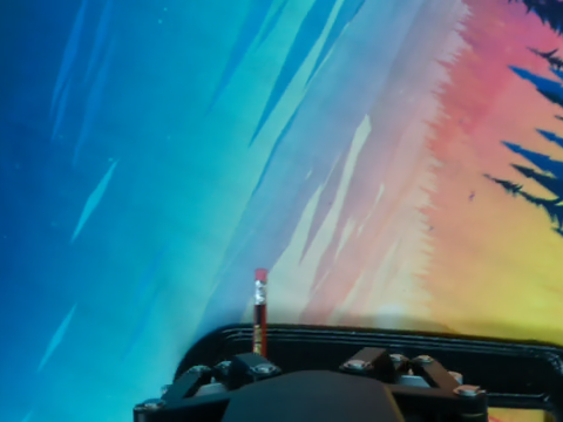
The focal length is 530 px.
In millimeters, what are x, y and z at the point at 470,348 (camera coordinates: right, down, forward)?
(128, 93, 349)

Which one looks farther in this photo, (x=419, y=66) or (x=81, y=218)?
(x=81, y=218)

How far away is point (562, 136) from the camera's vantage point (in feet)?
1.119

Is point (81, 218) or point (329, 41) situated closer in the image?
point (329, 41)

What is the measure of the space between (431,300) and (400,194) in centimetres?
7.7

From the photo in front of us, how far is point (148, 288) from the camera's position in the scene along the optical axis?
36.9 cm

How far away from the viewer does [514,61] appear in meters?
0.338

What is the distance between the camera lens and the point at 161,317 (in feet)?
1.217

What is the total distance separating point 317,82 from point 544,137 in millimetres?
155

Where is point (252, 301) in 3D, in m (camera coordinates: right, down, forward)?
(-0.020, 0.063, 0.366)

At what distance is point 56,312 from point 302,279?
0.557 feet

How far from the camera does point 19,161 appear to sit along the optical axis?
1.196 ft

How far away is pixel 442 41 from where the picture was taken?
1.113 feet

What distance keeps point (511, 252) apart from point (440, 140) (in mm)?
91

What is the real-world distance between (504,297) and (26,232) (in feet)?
1.076

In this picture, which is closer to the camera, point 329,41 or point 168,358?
point 329,41

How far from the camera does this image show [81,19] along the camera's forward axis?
1.156 ft

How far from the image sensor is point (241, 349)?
0.356 m

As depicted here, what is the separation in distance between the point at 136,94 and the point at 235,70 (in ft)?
0.217

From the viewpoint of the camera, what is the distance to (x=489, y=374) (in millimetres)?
349

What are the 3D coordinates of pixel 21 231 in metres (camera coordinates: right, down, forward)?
(-0.174, 0.014, 0.370)
